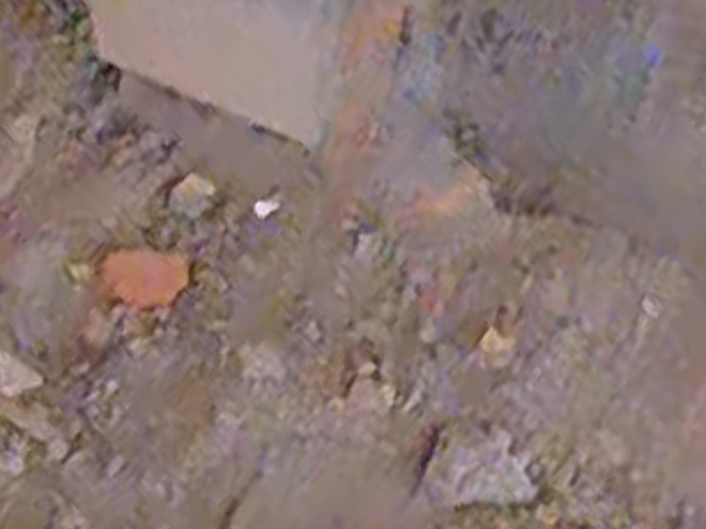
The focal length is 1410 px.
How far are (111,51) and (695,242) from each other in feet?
1.354

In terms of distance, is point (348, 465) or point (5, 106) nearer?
point (348, 465)

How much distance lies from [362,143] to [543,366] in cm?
21.8

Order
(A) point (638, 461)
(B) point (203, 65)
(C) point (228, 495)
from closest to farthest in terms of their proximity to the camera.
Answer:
(C) point (228, 495)
(A) point (638, 461)
(B) point (203, 65)

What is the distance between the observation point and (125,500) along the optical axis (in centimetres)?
72.2

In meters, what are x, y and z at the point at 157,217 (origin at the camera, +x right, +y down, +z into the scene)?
(-0.128, -0.031, 0.917)

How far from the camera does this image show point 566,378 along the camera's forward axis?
0.870 meters

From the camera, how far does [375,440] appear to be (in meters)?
0.798

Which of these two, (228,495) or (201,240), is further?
(201,240)

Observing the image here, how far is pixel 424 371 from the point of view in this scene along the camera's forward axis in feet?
2.781

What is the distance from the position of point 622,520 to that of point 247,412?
216 mm

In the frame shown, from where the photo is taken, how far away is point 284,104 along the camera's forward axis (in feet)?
3.113

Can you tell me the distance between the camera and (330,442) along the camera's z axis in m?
0.786

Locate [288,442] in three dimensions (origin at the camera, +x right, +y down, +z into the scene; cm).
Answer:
(-3.6, 9.9, 78.1)

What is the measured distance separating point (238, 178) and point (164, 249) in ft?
0.264

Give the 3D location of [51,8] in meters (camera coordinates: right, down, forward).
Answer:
(-0.195, -0.167, 0.898)

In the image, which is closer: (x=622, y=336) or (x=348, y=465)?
(x=348, y=465)

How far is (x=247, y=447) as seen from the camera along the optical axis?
772mm

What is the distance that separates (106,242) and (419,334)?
0.206 m

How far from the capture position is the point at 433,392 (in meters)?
0.837

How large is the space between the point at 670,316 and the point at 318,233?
230mm

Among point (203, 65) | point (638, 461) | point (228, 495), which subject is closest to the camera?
point (228, 495)

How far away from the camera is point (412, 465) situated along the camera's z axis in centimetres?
79.4
